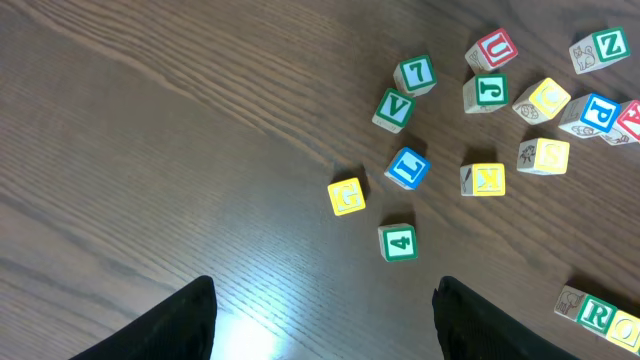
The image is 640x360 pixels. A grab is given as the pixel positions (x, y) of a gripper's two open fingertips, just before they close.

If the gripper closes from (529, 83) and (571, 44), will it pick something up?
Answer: No

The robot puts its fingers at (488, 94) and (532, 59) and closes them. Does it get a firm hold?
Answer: No

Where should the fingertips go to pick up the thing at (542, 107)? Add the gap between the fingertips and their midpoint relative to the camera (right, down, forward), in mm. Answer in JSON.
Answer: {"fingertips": [[507, 85], [549, 133]], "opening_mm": 64, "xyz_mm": [209, -72, 327]}

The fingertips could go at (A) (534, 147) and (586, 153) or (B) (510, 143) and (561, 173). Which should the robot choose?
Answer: B

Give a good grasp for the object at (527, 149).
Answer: [[521, 133], [557, 178]]

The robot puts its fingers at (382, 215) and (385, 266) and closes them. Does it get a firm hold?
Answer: Yes

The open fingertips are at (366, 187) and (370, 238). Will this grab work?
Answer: No

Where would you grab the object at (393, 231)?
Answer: [[368, 241], [420, 237]]

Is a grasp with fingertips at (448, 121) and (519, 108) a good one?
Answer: No

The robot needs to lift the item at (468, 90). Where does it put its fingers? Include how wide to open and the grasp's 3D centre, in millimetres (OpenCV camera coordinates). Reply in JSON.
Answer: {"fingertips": [[444, 98], [515, 86]], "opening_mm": 73, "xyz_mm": [160, -90, 330]}

